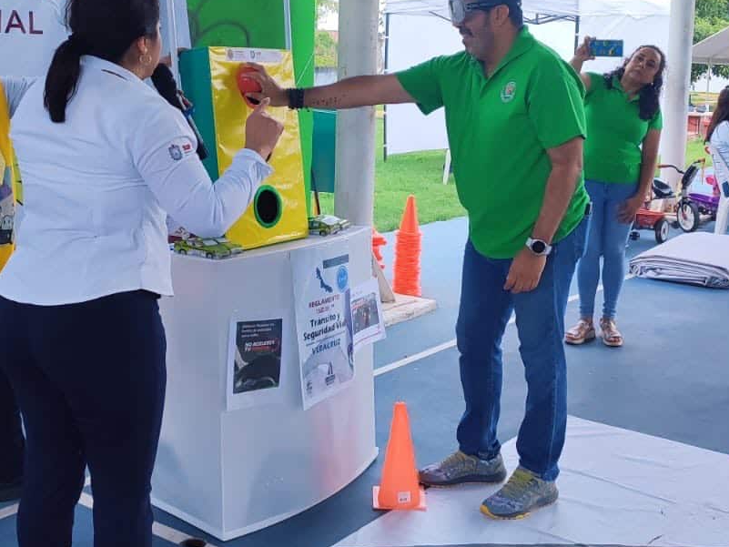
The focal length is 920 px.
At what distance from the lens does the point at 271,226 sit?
3201 mm

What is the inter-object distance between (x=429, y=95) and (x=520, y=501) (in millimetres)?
1500

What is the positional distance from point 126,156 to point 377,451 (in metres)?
2.19

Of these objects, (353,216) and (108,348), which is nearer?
(108,348)

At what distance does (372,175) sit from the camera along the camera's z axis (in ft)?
17.1

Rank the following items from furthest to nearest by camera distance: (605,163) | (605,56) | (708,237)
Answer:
(605,56) > (708,237) > (605,163)

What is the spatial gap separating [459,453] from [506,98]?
143 cm

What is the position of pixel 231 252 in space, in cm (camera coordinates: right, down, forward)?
(-43, -7, 306)

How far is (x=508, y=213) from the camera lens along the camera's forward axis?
3140 millimetres

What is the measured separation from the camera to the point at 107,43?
2.15 m

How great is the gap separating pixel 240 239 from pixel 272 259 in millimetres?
126

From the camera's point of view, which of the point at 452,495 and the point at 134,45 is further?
the point at 452,495

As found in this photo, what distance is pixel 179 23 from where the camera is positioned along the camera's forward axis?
4.69 metres

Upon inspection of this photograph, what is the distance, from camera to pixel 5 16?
4.24 metres

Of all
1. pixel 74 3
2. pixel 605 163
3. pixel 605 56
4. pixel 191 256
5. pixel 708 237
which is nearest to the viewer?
pixel 74 3

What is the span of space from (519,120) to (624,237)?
2677 mm

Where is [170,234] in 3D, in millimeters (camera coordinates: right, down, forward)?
(-663, -140, 3230)

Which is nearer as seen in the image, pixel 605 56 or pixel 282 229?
pixel 282 229

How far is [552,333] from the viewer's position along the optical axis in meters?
3.28

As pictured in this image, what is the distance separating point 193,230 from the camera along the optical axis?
2.14 metres

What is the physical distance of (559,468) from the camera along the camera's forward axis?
372 cm

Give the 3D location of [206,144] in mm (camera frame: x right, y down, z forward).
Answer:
(-505, -417, 2968)

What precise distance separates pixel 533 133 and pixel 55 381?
1.65m
